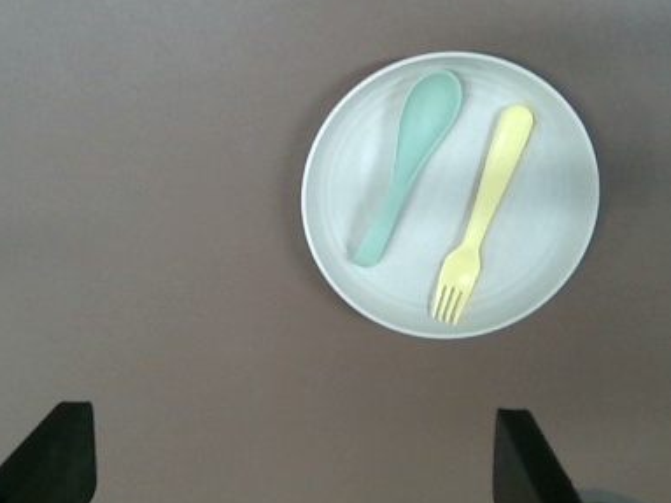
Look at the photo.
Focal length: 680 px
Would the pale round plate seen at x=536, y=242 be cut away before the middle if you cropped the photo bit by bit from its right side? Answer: yes
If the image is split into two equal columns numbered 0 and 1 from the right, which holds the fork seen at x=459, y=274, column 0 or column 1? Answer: column 0
